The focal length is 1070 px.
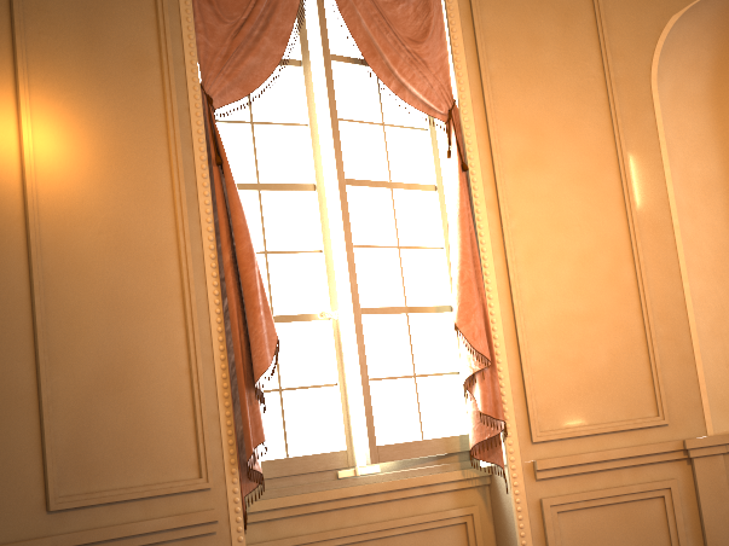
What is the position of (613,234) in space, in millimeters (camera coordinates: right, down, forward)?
(1244, -191, 5274)

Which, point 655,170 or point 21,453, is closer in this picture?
point 21,453

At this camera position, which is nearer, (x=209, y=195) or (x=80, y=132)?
(x=80, y=132)

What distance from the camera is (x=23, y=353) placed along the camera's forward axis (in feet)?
12.9

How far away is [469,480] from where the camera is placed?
5.16 metres

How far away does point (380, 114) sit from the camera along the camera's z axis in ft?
17.5

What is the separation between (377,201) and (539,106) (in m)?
0.97

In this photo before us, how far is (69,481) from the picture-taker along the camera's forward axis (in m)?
3.95

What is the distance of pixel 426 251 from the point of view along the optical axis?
17.4ft

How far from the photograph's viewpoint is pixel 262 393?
4.52 metres

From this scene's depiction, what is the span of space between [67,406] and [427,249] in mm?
1997

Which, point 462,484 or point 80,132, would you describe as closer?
point 80,132

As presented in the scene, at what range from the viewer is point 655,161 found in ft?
17.5

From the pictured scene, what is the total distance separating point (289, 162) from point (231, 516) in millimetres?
1684

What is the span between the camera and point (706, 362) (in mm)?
5388

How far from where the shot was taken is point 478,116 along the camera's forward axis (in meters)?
5.30

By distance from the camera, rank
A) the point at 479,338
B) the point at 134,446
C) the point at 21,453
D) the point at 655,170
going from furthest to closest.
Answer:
the point at 655,170, the point at 479,338, the point at 134,446, the point at 21,453

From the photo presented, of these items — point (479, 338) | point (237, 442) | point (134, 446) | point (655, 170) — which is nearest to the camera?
point (134, 446)

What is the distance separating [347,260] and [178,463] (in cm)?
125

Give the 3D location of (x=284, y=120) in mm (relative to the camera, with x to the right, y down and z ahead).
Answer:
(-374, -726, 5159)

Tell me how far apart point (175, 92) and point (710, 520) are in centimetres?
314

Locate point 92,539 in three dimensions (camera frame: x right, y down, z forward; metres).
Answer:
(-0.96, 0.95, 3.92)

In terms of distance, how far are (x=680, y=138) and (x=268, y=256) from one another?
234 centimetres
